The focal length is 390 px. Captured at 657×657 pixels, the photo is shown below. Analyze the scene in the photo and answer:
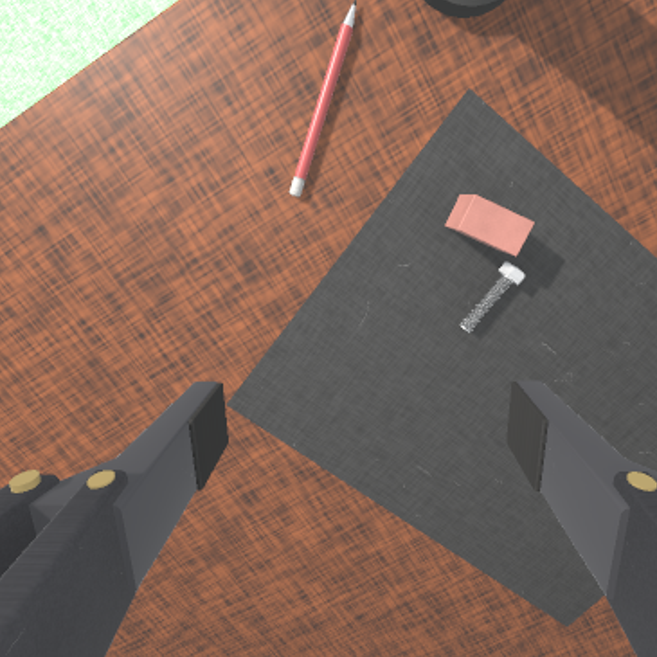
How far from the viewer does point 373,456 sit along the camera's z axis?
0.38 m

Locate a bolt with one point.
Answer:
(494, 294)

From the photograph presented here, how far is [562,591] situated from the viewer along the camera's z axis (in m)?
0.42

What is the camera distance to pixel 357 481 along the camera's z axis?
392 mm

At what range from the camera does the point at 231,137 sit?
299 mm

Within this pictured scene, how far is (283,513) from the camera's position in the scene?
0.41m

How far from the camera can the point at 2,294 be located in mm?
352

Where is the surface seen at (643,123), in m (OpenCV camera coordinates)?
(0.244, -0.159, 0.275)

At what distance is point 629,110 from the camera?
0.27m

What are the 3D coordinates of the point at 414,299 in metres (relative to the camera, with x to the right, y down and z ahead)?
(0.076, -0.026, 0.330)

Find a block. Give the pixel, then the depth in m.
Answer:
[490,224], 0.268 m

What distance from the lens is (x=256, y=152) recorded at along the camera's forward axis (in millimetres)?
301

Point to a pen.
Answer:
(323,101)
